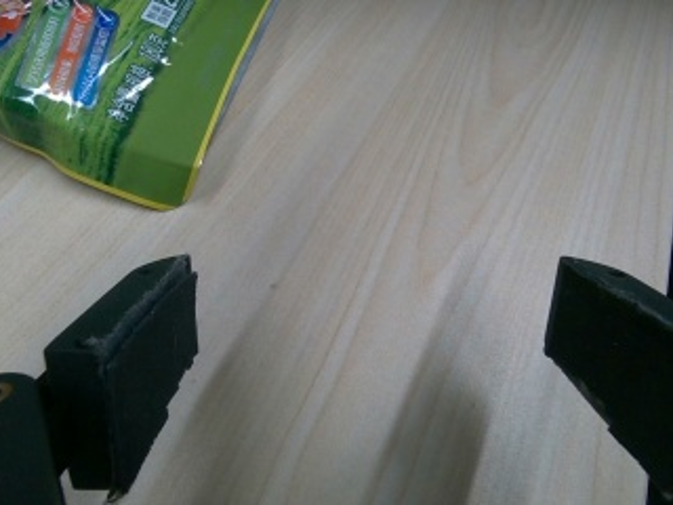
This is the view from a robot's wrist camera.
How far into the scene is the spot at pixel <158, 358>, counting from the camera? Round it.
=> 3 inches.
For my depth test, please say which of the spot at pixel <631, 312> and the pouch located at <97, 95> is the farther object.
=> The pouch located at <97, 95>.
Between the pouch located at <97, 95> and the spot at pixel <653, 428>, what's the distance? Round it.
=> 6 inches.
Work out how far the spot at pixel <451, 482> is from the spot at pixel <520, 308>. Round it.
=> 2 inches.
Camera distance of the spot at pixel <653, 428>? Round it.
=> 3 inches.
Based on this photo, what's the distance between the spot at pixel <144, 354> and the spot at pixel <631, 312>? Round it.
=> 3 inches.
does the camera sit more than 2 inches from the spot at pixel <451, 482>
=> Yes.
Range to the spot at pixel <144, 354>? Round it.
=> 3 inches.
